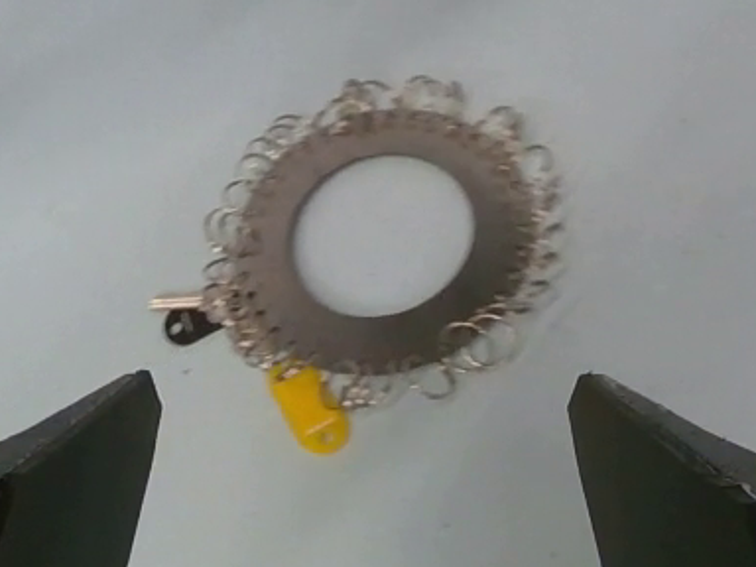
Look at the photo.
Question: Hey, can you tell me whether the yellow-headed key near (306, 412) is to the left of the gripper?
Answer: yes

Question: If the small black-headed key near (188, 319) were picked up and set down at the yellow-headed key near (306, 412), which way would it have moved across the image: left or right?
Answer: right

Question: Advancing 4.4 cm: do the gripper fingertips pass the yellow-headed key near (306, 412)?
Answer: no

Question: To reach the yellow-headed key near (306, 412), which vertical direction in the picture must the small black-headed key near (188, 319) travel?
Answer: down

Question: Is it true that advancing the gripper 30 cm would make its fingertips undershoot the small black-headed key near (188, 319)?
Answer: no

